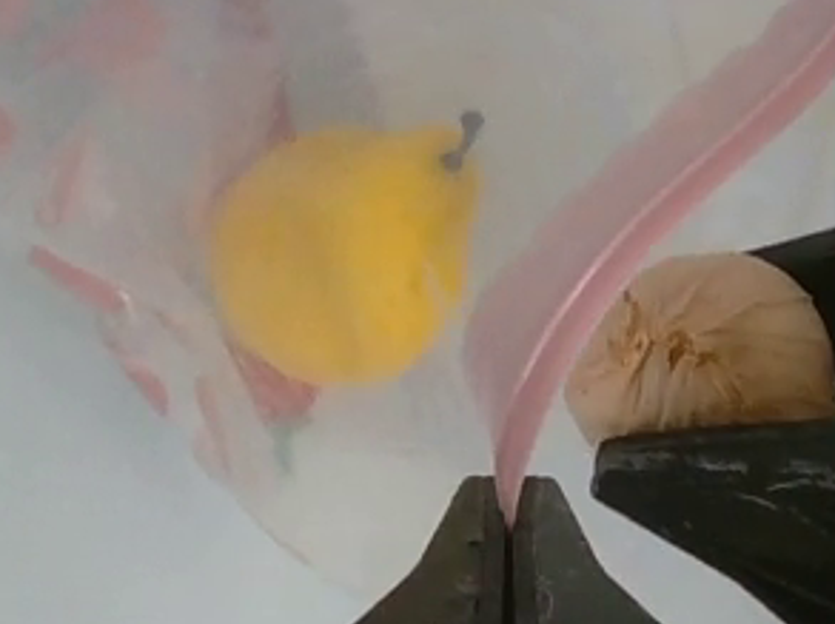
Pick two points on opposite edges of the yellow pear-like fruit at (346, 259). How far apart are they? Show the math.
Actual size ≈ 8.4 cm
Edge pixels: (338, 128), (354, 381)
Size in pixels = sqrt((354 - 338)^2 + (381 - 128)^2) = 254 px
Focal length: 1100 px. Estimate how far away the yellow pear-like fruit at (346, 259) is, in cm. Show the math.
Distance = focal length * actual size / size in pixels = 1100 * 8.4 / 254 = 36.4 cm
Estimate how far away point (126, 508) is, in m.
0.389
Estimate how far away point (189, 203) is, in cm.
36.2
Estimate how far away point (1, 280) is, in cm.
36.5
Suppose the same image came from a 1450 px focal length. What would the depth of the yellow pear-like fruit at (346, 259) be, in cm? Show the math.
Distance = focal length * actual size / size in pixels = 1450 * 8.4 / 254 = 48.0 cm
